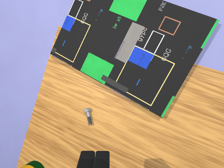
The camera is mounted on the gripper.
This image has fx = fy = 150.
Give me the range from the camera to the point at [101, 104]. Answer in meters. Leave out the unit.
0.230
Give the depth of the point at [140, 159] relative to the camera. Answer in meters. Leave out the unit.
0.212
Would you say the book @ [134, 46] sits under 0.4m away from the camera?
yep
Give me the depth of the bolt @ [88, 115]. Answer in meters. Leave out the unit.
0.228
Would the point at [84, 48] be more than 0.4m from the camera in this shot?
nope
